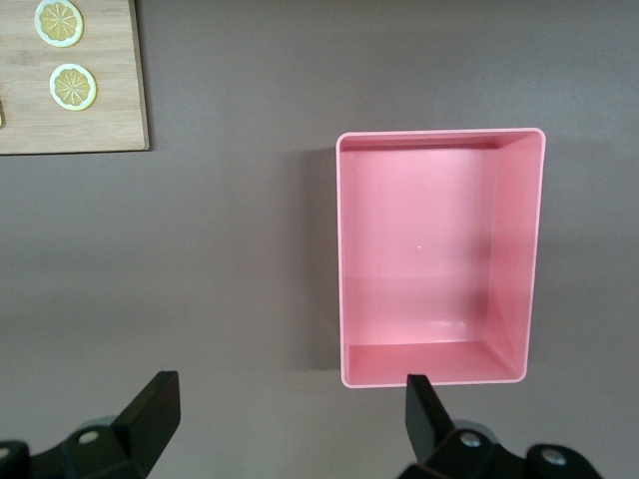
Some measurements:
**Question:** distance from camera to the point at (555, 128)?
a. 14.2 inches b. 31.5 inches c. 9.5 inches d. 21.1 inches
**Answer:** d

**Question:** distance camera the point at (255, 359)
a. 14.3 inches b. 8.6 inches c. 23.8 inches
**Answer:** c

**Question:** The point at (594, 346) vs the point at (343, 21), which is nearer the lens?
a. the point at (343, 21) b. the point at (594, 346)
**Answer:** a

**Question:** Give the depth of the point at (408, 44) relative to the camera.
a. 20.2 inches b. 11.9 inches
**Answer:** a

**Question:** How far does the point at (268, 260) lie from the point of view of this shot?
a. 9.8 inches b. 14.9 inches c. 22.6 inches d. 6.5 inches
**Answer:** c

